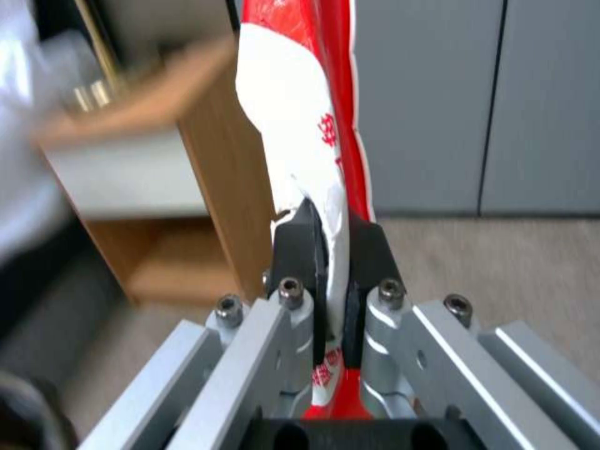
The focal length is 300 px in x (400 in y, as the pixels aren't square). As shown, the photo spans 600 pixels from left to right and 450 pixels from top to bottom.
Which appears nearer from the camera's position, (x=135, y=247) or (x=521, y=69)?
(x=521, y=69)

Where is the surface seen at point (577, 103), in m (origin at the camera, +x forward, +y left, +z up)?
(0.586, -0.546, 0.182)

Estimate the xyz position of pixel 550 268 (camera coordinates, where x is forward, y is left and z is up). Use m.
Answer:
(0.649, -0.545, -0.067)

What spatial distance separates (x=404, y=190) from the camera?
2.619ft

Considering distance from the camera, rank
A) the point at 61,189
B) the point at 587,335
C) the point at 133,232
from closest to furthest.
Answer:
1. the point at 587,335
2. the point at 61,189
3. the point at 133,232

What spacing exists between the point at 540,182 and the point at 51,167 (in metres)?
1.10

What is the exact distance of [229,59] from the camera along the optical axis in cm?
64.3

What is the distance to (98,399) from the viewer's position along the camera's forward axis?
29.91 inches

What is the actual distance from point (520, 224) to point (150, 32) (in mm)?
1005

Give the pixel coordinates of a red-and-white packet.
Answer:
(300,124)

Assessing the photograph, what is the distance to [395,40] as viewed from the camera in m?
0.63

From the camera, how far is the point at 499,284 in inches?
25.88

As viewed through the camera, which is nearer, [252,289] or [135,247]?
[252,289]

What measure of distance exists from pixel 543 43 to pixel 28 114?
3.342 feet

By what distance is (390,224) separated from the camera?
85.7 cm

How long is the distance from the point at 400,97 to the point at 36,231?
0.81 m

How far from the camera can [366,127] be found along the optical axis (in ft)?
2.44

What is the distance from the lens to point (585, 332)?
1.811 ft
